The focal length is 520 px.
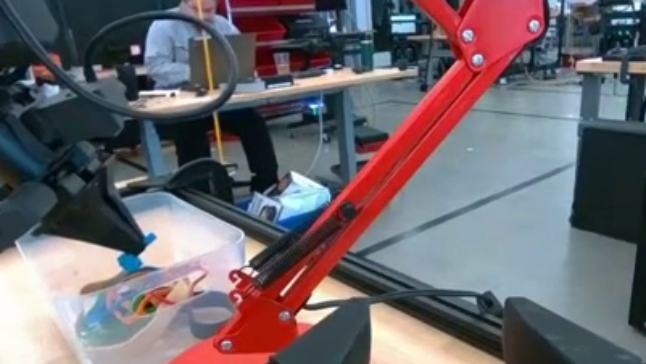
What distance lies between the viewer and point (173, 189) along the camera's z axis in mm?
778

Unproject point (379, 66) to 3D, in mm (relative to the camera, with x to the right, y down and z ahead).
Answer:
(362, -716, 3307)

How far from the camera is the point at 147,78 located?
270.4cm

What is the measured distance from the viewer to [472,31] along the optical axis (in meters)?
0.270

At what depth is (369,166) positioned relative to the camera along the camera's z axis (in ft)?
0.943

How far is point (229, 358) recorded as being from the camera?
335 mm

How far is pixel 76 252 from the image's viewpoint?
628 mm

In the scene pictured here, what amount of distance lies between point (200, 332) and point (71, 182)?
14.6cm

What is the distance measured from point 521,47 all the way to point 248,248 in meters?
0.399

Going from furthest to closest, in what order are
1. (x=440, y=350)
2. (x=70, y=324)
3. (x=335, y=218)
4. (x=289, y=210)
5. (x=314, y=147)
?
1. (x=314, y=147)
2. (x=289, y=210)
3. (x=70, y=324)
4. (x=440, y=350)
5. (x=335, y=218)

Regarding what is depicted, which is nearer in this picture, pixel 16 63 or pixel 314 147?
pixel 16 63

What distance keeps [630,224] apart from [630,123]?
464 millimetres

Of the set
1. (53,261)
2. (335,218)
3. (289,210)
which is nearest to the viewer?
(335,218)

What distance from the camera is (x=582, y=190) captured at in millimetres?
2385

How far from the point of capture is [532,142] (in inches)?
161.00

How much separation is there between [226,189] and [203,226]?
221 mm

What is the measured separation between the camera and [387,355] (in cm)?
37.2

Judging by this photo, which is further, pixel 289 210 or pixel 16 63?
pixel 289 210

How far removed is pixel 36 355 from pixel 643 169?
2.361 m

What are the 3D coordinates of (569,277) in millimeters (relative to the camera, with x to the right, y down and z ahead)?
(1014, 391, 2011)

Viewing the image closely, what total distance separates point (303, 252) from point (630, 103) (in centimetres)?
291.0

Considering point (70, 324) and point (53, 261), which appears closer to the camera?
point (70, 324)

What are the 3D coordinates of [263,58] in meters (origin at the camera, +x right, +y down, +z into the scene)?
(-0.333, -0.708, 3.148)
